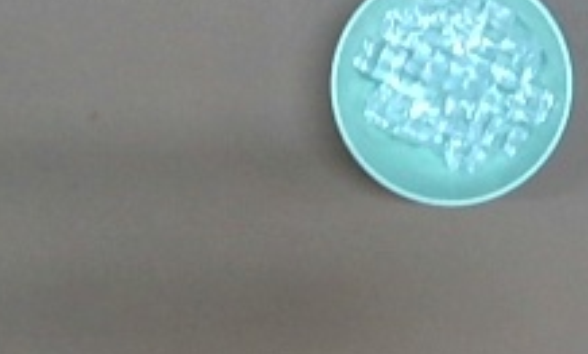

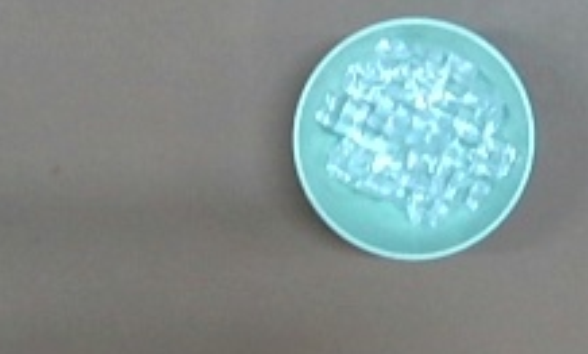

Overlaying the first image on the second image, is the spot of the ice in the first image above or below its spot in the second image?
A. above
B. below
A
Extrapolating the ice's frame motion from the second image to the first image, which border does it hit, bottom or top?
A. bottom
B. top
B
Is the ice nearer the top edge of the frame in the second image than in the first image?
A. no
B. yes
A
